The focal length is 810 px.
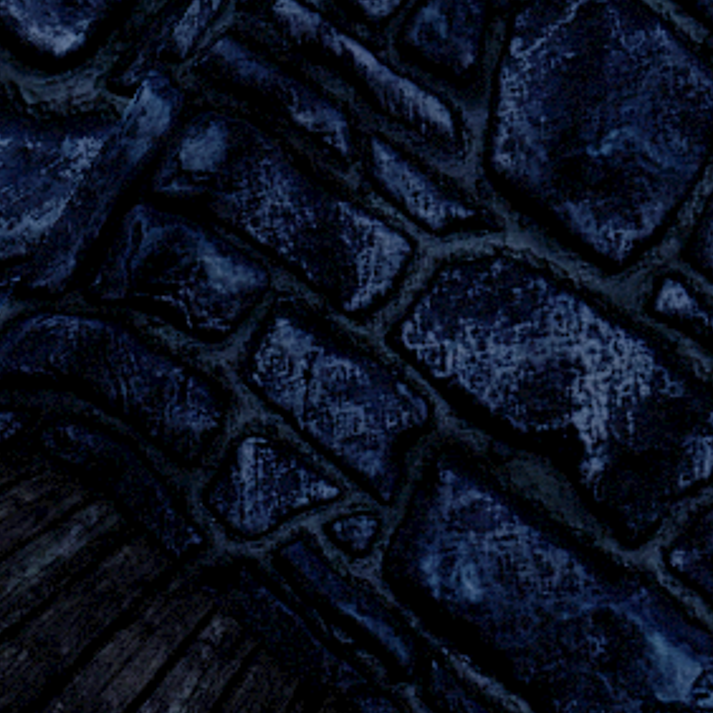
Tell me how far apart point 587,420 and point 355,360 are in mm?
813

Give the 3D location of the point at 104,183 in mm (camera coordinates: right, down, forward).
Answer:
(-762, -535, 2403)

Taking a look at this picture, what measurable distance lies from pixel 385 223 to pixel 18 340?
50.3 inches

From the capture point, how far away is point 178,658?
2.69m

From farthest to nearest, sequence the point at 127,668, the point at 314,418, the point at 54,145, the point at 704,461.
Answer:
the point at 314,418
the point at 704,461
the point at 127,668
the point at 54,145

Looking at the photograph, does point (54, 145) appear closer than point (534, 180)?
Yes

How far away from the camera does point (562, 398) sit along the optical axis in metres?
2.78

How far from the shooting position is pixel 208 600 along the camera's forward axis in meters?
2.97

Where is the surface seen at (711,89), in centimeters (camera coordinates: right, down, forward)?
(115, -86, 248)

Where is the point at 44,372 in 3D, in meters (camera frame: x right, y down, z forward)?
(-1.10, 0.03, 2.92)

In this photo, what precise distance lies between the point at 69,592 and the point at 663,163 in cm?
227

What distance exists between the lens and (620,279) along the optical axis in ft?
8.72

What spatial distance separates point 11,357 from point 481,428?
1598mm

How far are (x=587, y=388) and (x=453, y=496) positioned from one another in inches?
23.5

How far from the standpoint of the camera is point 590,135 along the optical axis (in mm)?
2591

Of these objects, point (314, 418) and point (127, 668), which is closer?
point (127, 668)

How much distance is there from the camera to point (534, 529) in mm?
2881

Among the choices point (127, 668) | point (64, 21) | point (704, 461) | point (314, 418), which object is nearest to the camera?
point (64, 21)

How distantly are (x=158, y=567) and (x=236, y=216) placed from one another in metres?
1.22

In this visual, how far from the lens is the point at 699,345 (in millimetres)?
2644

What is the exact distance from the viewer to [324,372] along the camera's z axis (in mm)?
2952

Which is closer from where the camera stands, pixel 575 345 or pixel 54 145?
pixel 54 145

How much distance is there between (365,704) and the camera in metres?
3.14
